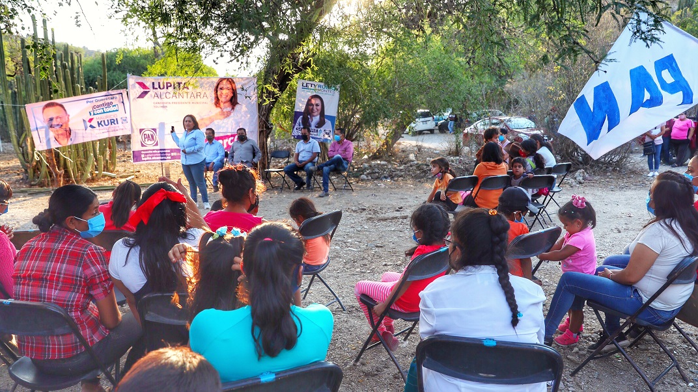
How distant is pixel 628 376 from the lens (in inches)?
125

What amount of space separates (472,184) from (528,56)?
17.4 feet

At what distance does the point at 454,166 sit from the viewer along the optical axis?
39.5ft

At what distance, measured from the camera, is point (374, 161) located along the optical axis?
1302 centimetres

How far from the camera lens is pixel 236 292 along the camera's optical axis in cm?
222

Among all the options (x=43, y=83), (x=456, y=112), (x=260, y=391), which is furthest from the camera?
(x=456, y=112)

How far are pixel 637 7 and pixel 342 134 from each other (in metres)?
7.34

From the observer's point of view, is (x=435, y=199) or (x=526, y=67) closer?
(x=435, y=199)

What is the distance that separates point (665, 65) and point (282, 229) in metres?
3.79

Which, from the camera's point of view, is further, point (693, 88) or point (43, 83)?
point (43, 83)

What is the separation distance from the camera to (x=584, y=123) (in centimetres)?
433

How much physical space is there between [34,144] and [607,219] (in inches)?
428

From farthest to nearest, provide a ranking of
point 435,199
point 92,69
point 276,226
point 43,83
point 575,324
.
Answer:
1. point 92,69
2. point 43,83
3. point 435,199
4. point 575,324
5. point 276,226

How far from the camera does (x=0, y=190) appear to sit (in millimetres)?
3346

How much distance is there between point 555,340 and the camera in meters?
3.60

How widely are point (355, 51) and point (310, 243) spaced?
7.70 meters

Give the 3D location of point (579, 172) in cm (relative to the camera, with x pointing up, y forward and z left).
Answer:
(53, 1091, -522)

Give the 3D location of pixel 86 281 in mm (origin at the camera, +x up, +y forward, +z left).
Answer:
(-433, 2449, 1334)

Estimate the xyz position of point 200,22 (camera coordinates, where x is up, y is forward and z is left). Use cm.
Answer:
(159, 440, 135)

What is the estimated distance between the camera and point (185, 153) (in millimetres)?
8172

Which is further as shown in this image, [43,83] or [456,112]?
[456,112]

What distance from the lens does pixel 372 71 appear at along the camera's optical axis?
11.5 meters

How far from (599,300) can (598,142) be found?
1.77m
